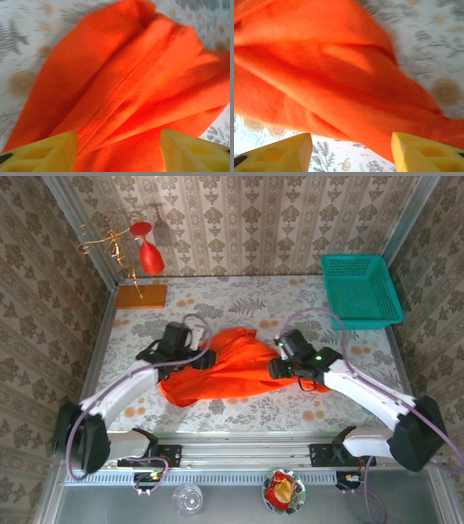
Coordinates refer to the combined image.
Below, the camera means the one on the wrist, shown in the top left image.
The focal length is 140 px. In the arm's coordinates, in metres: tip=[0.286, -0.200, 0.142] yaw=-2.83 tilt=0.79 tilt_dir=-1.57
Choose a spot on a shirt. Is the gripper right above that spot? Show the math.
Shirt: at (125, 82)
Going straight down, the gripper lands at: (97, 133)
Error right in the image: about 0.029 m
Error up in the image: about 0.061 m
Image right, in the arm's axes = (cos(yaw), sin(yaw)) = (cos(-2.83), sin(-2.83)) = (-0.952, -0.307)
Image up, in the arm's axes = (-sin(yaw), cos(yaw)) = (0.307, -0.952)
Move = error right * image right + error up * image up = 0.029 * (-0.952, -0.307) + 0.061 * (0.307, -0.952) = (-0.009, -0.067) m
Target = tip + move = (0.286, -0.200) + (-0.009, -0.067) = (0.277, -0.267) m
Distance to move = sqrt((-0.009)^2 + (-0.067)^2) = 0.068 m
Lined up (within 0.02 m)? 0.068 >= 0.02, so no
